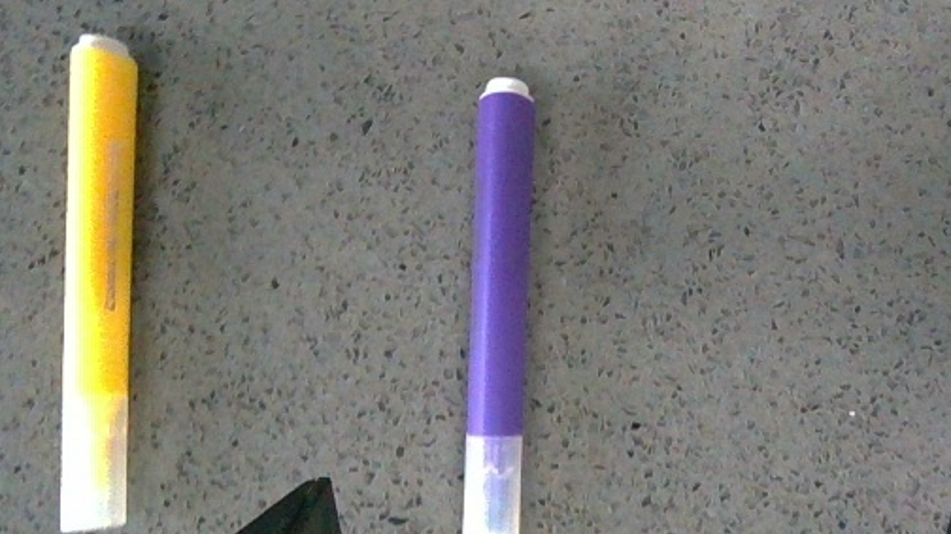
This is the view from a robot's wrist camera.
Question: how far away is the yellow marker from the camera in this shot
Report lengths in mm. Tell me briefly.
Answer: About 198 millimeters from the camera.

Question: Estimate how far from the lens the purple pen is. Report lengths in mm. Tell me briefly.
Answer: 204 millimeters, roughly.

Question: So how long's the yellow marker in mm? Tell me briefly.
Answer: I'd guess 129 millimeters.

